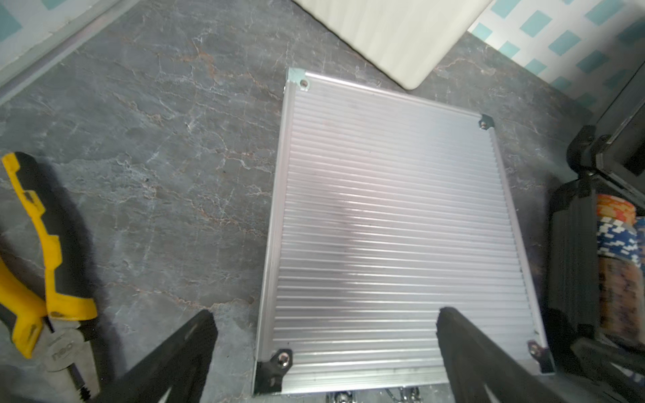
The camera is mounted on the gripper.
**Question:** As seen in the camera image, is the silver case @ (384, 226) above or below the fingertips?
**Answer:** above

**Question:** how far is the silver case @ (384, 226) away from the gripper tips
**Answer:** ~3.3 in

